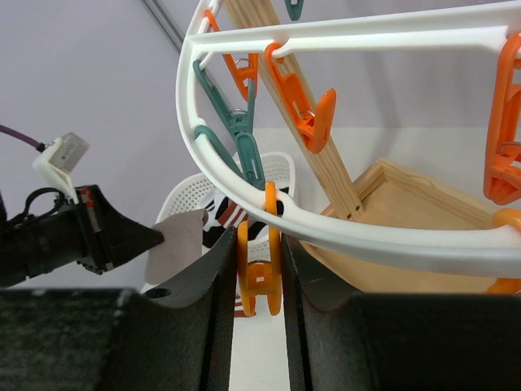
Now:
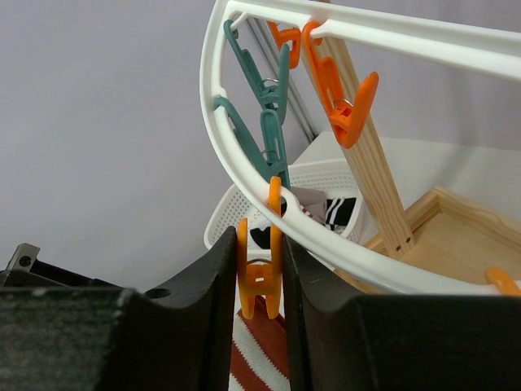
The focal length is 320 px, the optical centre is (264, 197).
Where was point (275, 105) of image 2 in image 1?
moved
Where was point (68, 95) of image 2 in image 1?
out of view
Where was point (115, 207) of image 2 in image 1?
hidden
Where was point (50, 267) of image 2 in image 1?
moved
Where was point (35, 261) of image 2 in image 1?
moved
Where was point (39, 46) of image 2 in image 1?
out of view
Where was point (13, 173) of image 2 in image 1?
out of view
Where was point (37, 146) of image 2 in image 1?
out of view
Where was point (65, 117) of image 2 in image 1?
out of view
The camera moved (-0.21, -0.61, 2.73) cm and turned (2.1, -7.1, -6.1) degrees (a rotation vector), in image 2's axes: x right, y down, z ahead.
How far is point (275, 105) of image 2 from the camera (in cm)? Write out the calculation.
Same point in image 1: it moved, so can't triangulate
Estimated depth ≈ 20.7 cm
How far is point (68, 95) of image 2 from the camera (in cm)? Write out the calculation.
Same point in image 1: out of view, so can't triangulate
Estimated depth ≈ 59.9 cm
